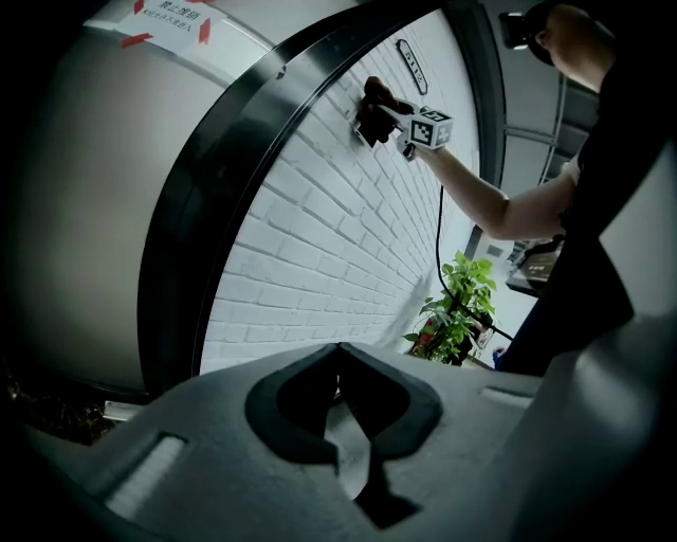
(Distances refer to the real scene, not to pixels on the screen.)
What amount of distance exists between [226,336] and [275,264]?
8.75 inches

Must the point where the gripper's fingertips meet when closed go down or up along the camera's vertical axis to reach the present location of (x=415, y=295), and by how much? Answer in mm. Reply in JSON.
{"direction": "down", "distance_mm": 164}

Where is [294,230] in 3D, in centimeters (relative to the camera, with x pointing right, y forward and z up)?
(-10.3, 35.6, 9.1)

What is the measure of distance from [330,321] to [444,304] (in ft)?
3.77

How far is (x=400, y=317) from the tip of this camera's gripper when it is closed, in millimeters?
1221

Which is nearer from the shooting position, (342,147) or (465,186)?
(465,186)

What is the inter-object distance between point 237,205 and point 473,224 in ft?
12.41

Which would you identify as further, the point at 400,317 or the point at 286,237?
the point at 400,317

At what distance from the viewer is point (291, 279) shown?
0.40 metres

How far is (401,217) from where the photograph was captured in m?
0.64

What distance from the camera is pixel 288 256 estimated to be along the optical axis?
37.1 centimetres

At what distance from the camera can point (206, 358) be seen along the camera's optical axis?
0.31 meters

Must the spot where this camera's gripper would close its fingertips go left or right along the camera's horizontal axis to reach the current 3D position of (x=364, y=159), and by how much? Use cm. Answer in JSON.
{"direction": "right", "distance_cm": 6.4}

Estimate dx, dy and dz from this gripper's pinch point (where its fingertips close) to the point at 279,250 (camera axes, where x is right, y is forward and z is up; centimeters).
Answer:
(-14.3, 24.1, 9.8)

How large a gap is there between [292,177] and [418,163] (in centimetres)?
59.1

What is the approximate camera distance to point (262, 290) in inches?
14.10

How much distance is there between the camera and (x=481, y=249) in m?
2.70

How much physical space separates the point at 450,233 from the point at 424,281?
1.863ft

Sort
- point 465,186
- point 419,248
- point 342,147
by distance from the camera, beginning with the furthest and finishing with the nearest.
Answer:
point 419,248, point 342,147, point 465,186

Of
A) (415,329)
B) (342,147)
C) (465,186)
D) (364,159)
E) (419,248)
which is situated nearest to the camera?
(465,186)

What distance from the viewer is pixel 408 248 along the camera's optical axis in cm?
80.6

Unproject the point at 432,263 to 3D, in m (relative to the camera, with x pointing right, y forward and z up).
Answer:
(0.790, 1.245, 0.057)

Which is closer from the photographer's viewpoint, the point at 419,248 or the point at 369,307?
the point at 369,307

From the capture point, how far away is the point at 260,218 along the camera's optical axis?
294 mm

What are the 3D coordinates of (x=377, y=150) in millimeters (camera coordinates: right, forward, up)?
(116, 414, 363)

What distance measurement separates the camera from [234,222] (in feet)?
0.79

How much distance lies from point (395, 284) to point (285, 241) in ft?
2.25
